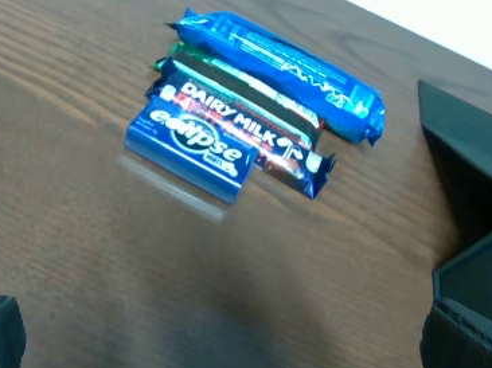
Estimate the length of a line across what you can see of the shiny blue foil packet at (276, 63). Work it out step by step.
Actual size ≈ 18.3 cm
Edge pixels: (186, 9), (383, 128)
Size in the image = sqrt((383 - 186)^2 + (128 - 9)^2) = 230 px
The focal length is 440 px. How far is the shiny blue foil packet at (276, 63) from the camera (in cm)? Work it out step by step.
Depth = focal length * actual size / size in the image = 440 * 18.3 / 230 = 35.0 cm
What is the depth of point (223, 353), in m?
0.22
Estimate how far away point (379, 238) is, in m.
0.30
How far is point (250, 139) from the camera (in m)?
0.30
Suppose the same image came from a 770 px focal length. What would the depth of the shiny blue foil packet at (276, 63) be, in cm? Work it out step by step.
Depth = focal length * actual size / size in the image = 770 * 18.3 / 230 = 61.3 cm
